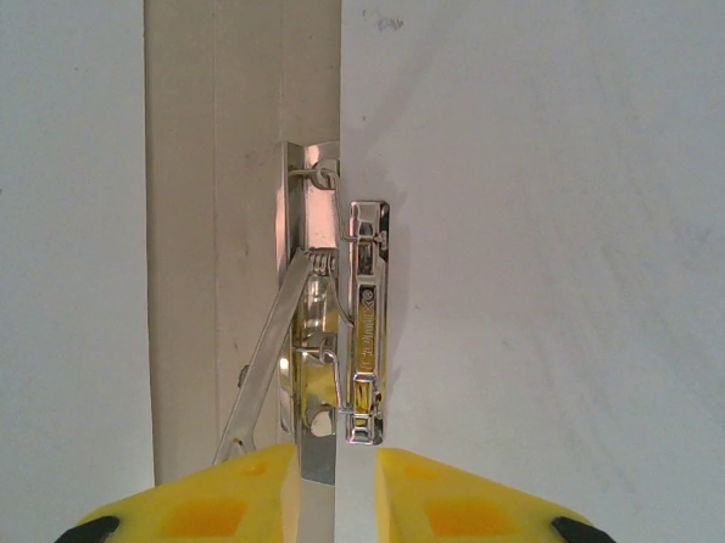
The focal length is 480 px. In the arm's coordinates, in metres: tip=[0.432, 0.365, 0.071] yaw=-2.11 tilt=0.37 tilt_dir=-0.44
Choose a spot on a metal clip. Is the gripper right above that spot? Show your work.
Metal clip: pixel (353, 306)
Going straight down, the gripper lands at: (344, 404)
Offset right in the image ~ 0.002 m
Offset up in the image ~ 0.028 m
Image right, in the arm's axes = (cos(yaw), sin(yaw)) = (cos(-2.11), sin(-2.11)) = (-0.513, -0.858)
Image up, in the arm's axes = (-sin(yaw), cos(yaw)) = (0.858, -0.513)
Move = offset right * image right + offset up * image up = 0.002 * (-0.513, -0.858) + 0.028 * (0.858, -0.513) = (0.023, -0.016) m
Goal = tip + move = (0.432, 0.365) + (0.023, -0.016) = (0.455, 0.349) m
Length of the move = sqrt(0.023**2 + (-0.016)**2) = 0.028 m
Lined up (within 0.02 m)? 0.028 >= 0.02, so no
